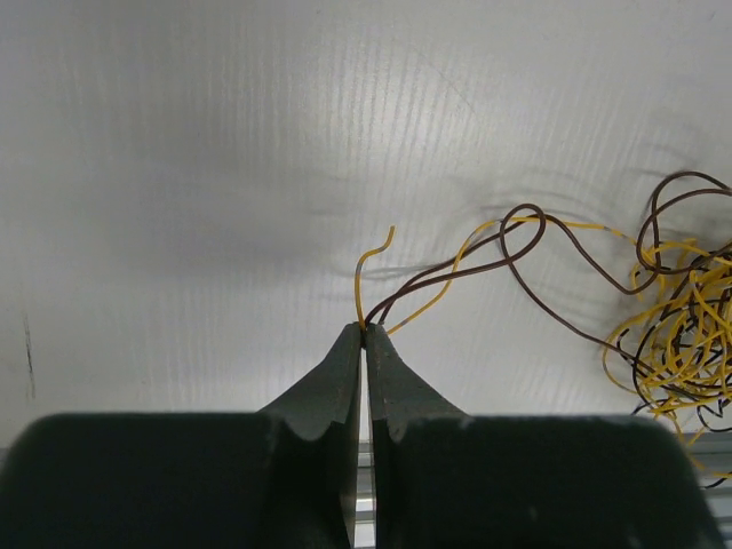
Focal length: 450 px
pixel x=567, y=23 depth	0.161 m
pixel x=381, y=138 depth	0.168 m
pixel x=215, y=321 depth	0.188 m
pixel x=162, y=232 depth	0.169 m
pixel x=47, y=150 depth	0.152 m
